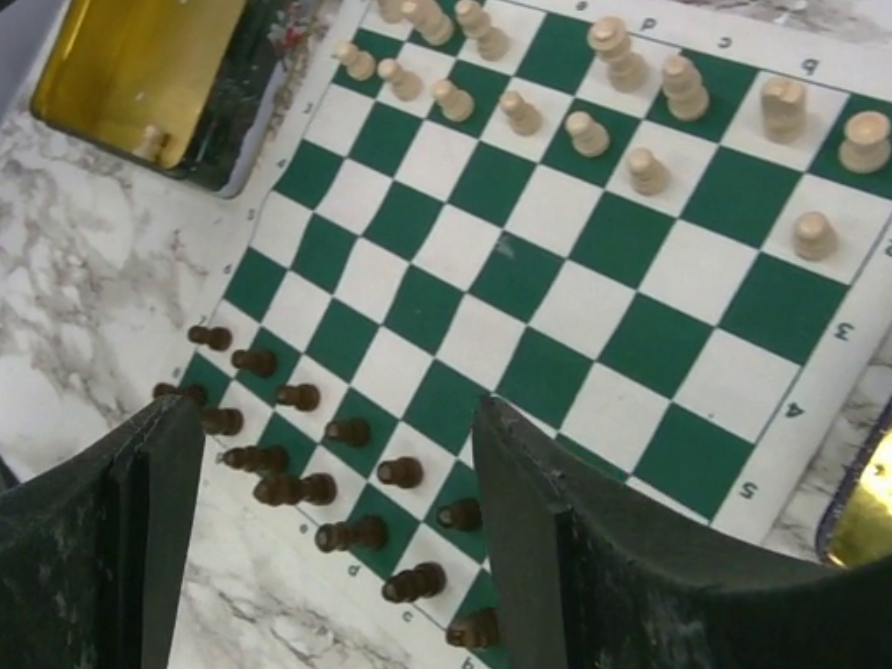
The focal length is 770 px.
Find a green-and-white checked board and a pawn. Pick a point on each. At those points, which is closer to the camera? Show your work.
Green-and-white checked board: at (457, 269), depth ~ 39.4 cm
Pawn: at (587, 132), depth ~ 35.4 cm
Compare the depths: 35.4 < 39.4
Closer to the camera: pawn
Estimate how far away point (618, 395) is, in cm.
34.1
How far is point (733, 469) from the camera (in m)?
0.312
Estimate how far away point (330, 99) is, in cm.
45.9
